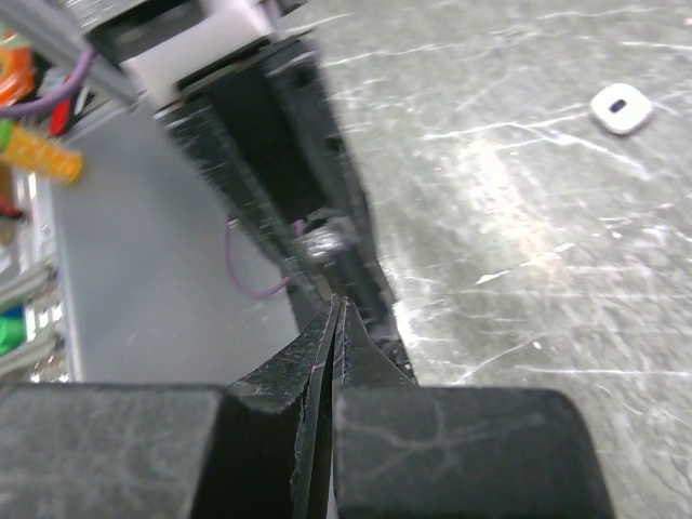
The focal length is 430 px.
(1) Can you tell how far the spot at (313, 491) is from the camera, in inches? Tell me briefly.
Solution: In camera coordinates, the spot at (313, 491) has a depth of 2.8 inches.
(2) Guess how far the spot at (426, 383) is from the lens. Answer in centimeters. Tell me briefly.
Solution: The spot at (426, 383) sits 47.4 centimeters from the camera.
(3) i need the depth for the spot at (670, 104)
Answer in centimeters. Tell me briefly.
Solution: Measured from the camera, the spot at (670, 104) is 45.5 centimeters away.
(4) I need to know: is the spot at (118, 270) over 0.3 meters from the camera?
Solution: Yes.
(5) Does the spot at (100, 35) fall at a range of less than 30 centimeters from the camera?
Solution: Yes.
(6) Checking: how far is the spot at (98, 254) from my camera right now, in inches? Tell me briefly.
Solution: Measured from the camera, the spot at (98, 254) is 26.8 inches away.
